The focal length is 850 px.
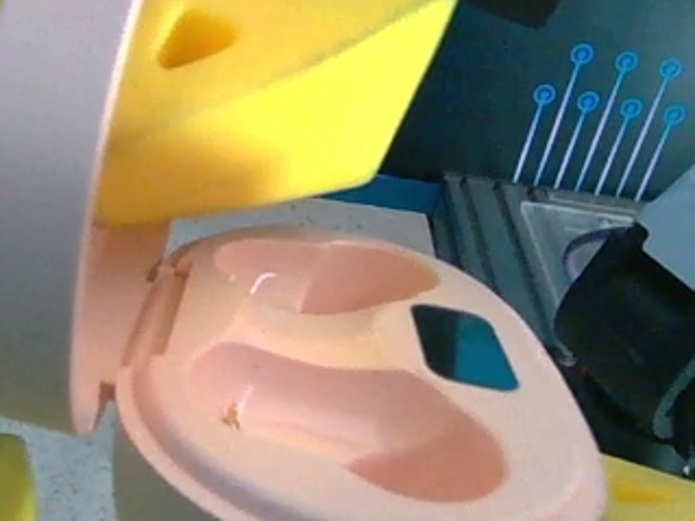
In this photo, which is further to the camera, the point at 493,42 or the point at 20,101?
the point at 493,42

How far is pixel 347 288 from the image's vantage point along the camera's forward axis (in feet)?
0.30

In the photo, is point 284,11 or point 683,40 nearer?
point 284,11

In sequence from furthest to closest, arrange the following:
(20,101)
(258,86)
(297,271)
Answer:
(297,271) > (258,86) > (20,101)

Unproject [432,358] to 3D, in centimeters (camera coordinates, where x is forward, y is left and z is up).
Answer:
(7.5, -0.7, -0.8)

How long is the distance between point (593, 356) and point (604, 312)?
0.070 feet

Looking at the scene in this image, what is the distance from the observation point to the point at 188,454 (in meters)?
0.06

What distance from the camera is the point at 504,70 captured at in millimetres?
681

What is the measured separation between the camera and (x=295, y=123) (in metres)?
0.07

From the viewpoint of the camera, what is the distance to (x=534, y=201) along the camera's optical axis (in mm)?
725

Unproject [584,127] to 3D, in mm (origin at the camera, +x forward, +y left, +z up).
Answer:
(715, -194, 111)

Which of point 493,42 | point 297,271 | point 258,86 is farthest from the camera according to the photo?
point 493,42

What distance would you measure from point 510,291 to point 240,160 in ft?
1.83

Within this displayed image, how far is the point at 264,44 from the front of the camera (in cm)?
6.6

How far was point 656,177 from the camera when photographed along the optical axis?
2.451 feet

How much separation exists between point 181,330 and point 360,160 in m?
0.03

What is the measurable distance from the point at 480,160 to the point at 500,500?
685mm

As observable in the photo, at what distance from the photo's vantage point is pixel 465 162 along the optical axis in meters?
0.73

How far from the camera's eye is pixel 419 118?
2.308ft

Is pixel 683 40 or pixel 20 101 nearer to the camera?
pixel 20 101

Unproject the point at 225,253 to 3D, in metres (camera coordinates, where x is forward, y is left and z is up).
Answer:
(0.087, 0.013, 0.001)

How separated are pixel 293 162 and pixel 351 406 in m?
0.02
